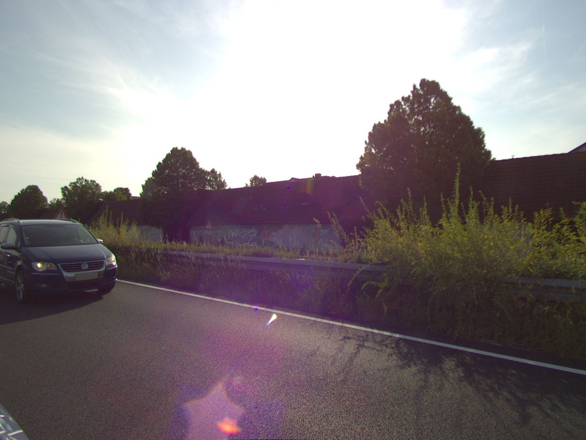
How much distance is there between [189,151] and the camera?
1796 inches

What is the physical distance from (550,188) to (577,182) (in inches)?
48.4

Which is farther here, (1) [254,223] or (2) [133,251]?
(1) [254,223]

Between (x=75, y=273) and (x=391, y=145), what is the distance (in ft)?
62.5

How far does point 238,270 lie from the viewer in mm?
8864

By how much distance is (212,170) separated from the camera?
158ft

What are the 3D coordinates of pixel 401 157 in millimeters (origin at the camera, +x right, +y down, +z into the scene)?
(6620, -3688, 22709)

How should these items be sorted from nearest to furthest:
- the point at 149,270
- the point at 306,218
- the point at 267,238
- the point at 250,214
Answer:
1. the point at 149,270
2. the point at 306,218
3. the point at 267,238
4. the point at 250,214

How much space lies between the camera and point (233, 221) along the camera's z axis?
3718 cm

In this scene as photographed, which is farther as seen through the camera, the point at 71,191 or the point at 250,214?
the point at 71,191

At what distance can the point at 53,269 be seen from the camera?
328 inches

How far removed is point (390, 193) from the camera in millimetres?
23759

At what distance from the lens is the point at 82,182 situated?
6309cm

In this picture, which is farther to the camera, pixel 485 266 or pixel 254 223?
pixel 254 223

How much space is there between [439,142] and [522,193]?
6.08 m

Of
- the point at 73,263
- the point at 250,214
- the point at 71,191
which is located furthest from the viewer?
the point at 71,191

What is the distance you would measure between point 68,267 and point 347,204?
78.0 ft

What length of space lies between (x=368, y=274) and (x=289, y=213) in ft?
87.5

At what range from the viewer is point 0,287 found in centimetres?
794

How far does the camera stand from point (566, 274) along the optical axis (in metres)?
5.19

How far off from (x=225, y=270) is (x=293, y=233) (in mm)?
23311

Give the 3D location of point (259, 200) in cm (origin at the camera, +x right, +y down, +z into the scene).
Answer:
(-349, -198, 3750)

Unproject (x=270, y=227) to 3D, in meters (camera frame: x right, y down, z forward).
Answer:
(-2.11, 0.68, 34.09)
